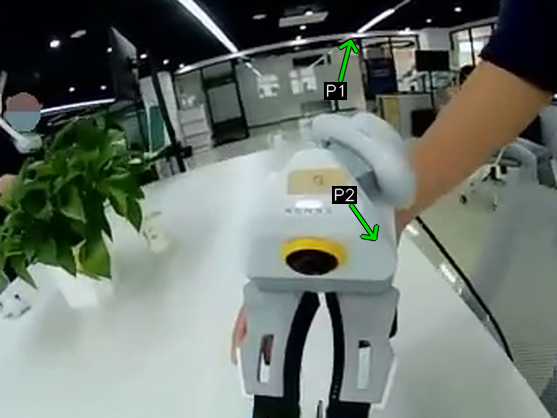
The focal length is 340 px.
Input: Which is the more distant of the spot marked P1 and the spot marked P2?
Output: spot marked P1
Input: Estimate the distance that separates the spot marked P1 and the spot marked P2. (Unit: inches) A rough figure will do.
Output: 255
